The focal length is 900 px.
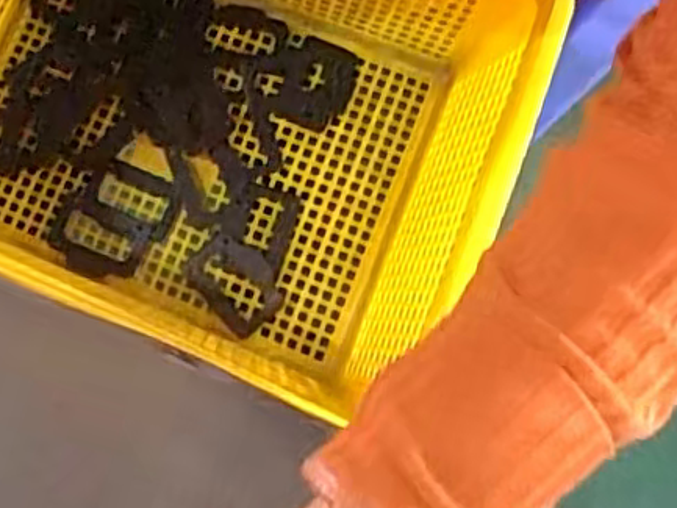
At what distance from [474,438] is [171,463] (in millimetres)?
128

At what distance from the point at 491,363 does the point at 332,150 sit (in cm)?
24.2

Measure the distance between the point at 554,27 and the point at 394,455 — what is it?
234mm

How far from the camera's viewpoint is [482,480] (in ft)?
0.931

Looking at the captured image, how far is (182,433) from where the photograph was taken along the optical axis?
358 mm

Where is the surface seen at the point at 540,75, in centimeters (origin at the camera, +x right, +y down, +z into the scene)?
(8.9, -8.2, 42.5)

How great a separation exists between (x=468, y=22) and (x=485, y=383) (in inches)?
9.90

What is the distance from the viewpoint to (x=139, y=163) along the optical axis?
1.629 feet

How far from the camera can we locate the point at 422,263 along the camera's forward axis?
50.7 centimetres

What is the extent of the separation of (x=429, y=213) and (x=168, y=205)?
143 millimetres

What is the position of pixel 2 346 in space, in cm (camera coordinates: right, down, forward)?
(-13.4, 3.7, 34.8)

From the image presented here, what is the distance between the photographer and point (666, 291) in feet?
1.017

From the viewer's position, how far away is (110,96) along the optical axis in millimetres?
501

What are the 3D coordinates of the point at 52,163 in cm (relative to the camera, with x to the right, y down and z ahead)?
(-16.1, -5.1, 49.0)

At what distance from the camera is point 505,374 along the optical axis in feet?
0.962

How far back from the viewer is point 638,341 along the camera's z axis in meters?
0.308

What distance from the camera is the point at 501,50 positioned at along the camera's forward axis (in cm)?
49.5
